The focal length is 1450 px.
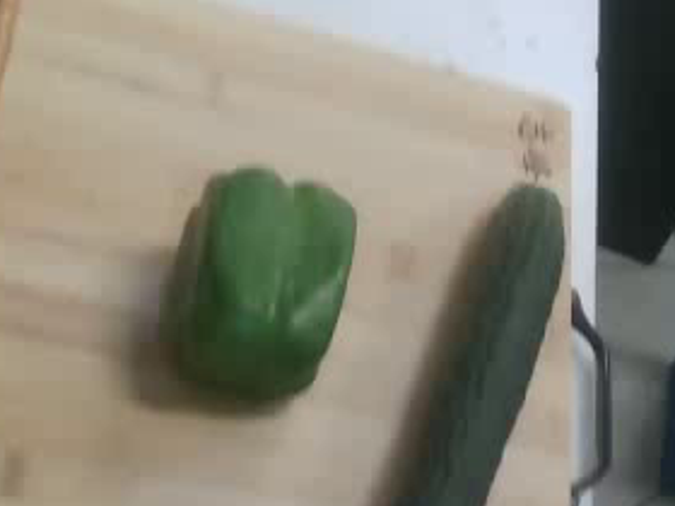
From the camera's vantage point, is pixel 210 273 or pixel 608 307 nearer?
pixel 210 273

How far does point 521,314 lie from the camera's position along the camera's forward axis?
0.619 meters

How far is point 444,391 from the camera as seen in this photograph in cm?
61.3

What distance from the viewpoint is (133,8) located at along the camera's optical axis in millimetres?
706

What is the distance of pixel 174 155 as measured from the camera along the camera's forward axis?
0.660 metres

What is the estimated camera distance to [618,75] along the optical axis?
5.190 ft

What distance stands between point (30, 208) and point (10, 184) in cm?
1.4

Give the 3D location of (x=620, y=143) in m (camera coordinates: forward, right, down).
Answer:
(1.671, 0.326, -0.128)

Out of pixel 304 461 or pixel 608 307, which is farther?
pixel 608 307

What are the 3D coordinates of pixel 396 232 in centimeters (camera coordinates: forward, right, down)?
(67.0, 2.7, -1.0)

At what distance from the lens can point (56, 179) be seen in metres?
0.634

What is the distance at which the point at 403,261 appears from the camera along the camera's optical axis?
2.169 ft

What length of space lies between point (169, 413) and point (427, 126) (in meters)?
0.214

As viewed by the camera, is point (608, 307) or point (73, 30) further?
point (608, 307)

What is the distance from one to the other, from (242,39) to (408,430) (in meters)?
0.219

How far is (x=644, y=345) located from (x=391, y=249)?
46.69 inches

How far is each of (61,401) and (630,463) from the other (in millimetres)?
1203

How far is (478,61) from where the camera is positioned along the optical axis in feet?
2.533

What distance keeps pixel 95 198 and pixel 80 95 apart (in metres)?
0.057

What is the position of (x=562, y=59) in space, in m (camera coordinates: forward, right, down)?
(0.792, 0.122, -0.106)

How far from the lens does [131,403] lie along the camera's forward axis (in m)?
0.580
